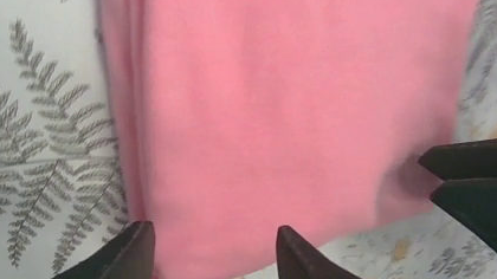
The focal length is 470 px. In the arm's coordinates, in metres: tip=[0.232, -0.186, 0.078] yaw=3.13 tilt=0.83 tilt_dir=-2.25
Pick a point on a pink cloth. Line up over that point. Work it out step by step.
Pink cloth: at (286, 27)
Where the gripper would land: (152, 201)
Offset right in the image ~ 0.066 m
Offset up in the image ~ 0.068 m
Image right, in the arm's axes = (cos(yaw), sin(yaw)) = (cos(3.13), sin(3.13)) = (-1.000, 0.012)
Image up, in the arm's axes = (-sin(yaw), cos(yaw)) = (-0.012, -1.000)
Move = offset right * image right + offset up * image up = 0.066 * (-1.000, 0.012) + 0.068 * (-0.012, -1.000) = (-0.067, -0.067) m
Target = tip + move = (0.232, -0.186) + (-0.067, -0.067) = (0.165, -0.253) m
Length of the move = sqrt((-0.067)**2 + (-0.067)**2) = 0.095 m
Lined up to begin with (within 0.02 m)? 0.095 >= 0.02, so no
